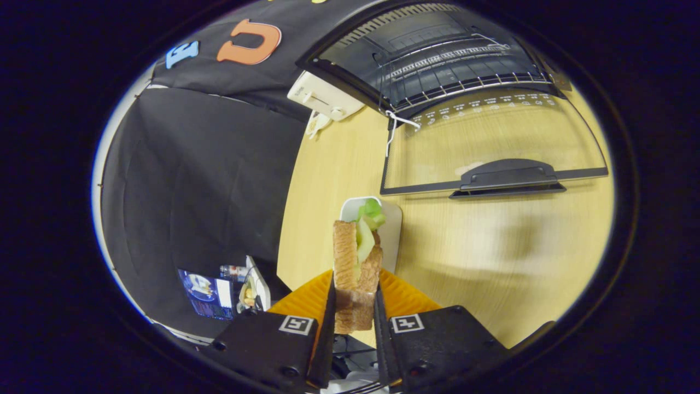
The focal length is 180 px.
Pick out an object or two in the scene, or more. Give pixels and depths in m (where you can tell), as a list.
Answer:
- sandwich (357,262)
- toaster oven (438,54)
- white plate (391,229): 0.192 m

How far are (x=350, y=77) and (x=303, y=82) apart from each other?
144 mm

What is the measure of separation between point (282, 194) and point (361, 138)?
74.5 cm

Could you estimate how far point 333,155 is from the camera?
38.7cm

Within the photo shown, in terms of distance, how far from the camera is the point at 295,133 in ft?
2.780

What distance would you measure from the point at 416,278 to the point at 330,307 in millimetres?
123

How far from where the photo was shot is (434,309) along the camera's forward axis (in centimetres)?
7.1

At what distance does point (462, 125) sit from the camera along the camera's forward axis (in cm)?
17.8

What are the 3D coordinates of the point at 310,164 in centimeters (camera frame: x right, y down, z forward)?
(-12.0, -11.2, 46.2)

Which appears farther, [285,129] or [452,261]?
[285,129]

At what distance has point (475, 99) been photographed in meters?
0.159

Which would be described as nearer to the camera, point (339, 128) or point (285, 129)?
point (339, 128)

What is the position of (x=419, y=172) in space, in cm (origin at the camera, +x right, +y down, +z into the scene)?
(8.3, -4.2, 21.5)

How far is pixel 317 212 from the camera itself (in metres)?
0.361

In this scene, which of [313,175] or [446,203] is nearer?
[446,203]

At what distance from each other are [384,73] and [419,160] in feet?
0.597

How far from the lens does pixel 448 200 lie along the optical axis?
0.177 metres

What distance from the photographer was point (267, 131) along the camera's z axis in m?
0.762
